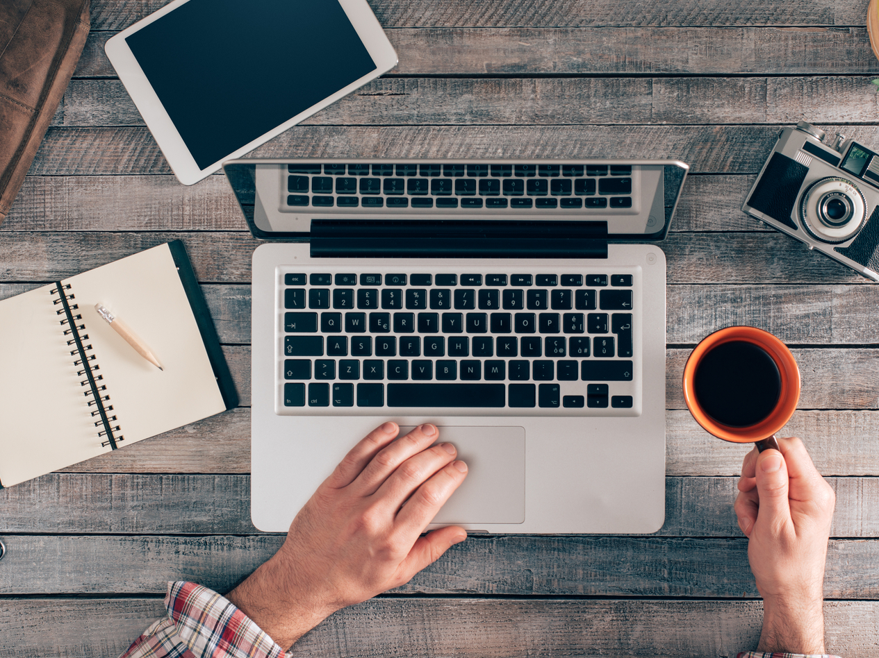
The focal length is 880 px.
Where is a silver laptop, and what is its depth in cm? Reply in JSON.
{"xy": [466, 330], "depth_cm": 67.3}
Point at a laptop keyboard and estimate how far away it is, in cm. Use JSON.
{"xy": [461, 341], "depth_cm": 67.4}
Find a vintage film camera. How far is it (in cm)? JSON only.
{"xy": [834, 198], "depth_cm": 65.3}
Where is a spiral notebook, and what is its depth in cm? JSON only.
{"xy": [85, 366], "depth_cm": 71.9}
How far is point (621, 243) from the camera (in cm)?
67.9
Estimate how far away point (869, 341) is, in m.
0.72
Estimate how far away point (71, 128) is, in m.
0.74
